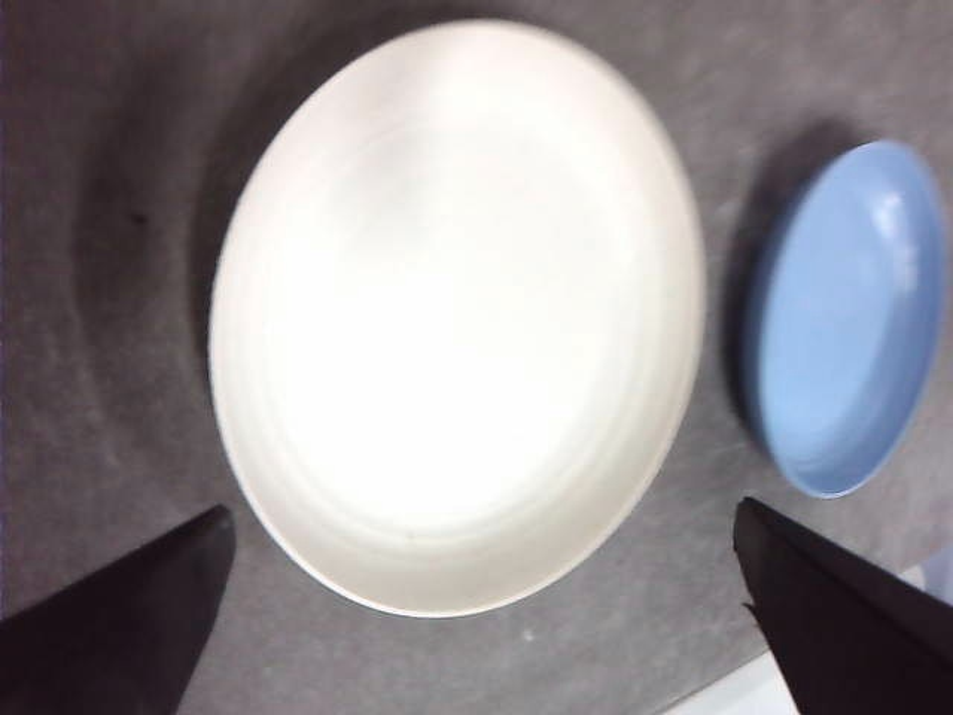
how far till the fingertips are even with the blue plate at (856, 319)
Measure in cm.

29.1 centimeters

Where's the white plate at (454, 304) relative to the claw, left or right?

left

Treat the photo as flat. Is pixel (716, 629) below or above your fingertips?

below

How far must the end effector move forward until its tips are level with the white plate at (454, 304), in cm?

13.8 centimeters

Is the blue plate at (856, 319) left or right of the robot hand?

right

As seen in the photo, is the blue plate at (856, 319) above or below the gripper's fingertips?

above

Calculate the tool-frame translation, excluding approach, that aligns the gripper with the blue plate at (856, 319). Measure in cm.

right: 22.4 centimeters, then down: 5.2 centimeters

